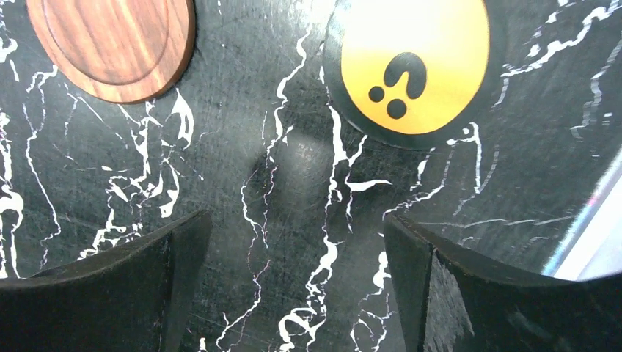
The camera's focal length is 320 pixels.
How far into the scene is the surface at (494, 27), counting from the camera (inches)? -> approx. 5.5 in
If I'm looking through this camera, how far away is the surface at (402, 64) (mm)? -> approx. 150 mm
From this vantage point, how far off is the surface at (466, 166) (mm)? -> approx. 162 mm
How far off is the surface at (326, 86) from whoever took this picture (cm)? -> approx. 16.0 cm
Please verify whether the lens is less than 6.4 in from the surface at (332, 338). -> no
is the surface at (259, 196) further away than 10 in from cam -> no
